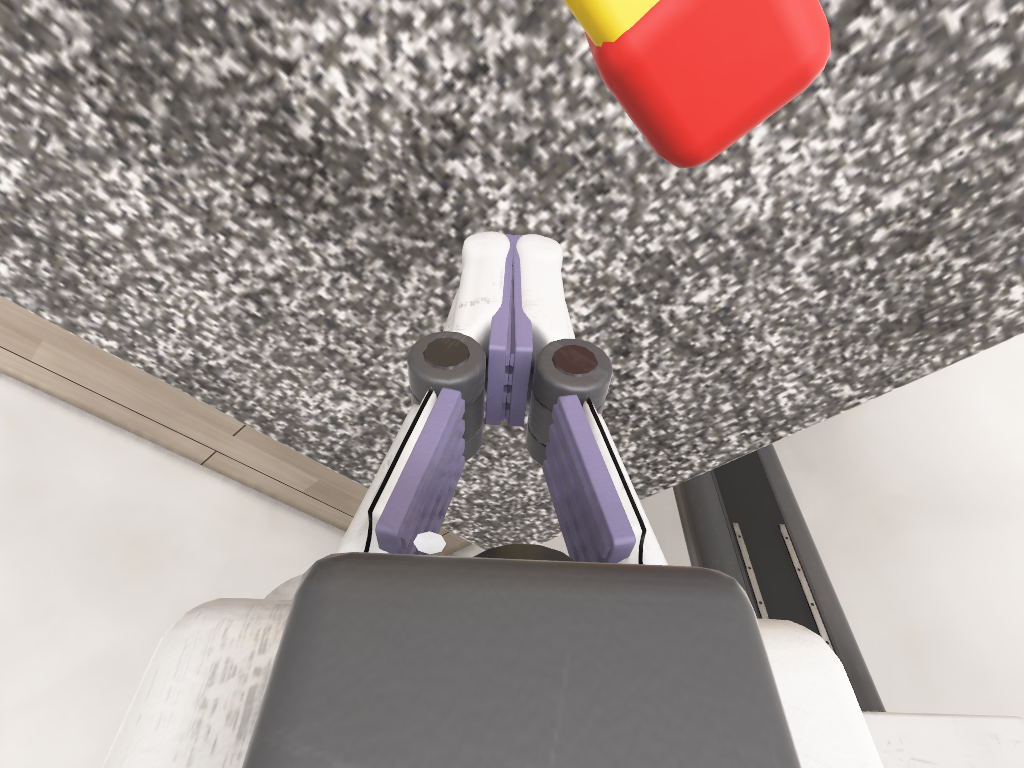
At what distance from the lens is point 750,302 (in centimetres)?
35.3

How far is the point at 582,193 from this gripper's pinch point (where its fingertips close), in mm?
193

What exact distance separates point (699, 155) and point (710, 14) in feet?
0.08

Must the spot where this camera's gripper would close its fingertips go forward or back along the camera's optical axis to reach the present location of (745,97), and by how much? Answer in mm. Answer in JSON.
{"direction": "back", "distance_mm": 38}

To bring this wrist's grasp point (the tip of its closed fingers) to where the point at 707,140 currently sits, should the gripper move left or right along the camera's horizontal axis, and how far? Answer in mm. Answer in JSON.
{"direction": "right", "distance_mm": 38}

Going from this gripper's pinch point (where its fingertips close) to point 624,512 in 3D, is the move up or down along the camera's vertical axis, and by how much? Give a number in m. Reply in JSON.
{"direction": "down", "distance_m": 0.039}

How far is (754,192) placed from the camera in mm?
300

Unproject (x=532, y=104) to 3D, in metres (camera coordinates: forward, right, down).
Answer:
(0.270, 0.010, -0.140)

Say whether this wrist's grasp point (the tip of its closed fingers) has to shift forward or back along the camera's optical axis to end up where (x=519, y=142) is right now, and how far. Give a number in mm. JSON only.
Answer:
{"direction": "forward", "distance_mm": 148}

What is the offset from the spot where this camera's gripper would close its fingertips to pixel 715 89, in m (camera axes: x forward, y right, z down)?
(-0.039, 0.037, -0.033)

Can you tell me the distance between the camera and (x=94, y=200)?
0.31 metres

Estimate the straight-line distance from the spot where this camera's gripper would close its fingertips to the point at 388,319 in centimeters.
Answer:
24.8

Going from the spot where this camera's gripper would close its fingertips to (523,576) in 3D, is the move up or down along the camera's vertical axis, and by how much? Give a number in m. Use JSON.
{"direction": "down", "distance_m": 0.033}

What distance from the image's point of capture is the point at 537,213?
1.021 feet

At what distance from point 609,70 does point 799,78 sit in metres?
0.03

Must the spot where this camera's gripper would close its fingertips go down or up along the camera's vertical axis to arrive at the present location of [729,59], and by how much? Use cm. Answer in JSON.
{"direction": "up", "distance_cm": 3.6}

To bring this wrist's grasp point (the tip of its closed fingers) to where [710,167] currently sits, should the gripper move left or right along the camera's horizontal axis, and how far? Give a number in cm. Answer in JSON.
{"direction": "right", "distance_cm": 10.8}

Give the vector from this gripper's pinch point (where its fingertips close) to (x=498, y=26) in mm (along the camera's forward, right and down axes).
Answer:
(112, -6, -144)

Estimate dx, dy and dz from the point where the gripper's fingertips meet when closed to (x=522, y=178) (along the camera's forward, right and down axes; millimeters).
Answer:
(162, 6, -94)

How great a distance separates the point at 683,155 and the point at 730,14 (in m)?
0.02
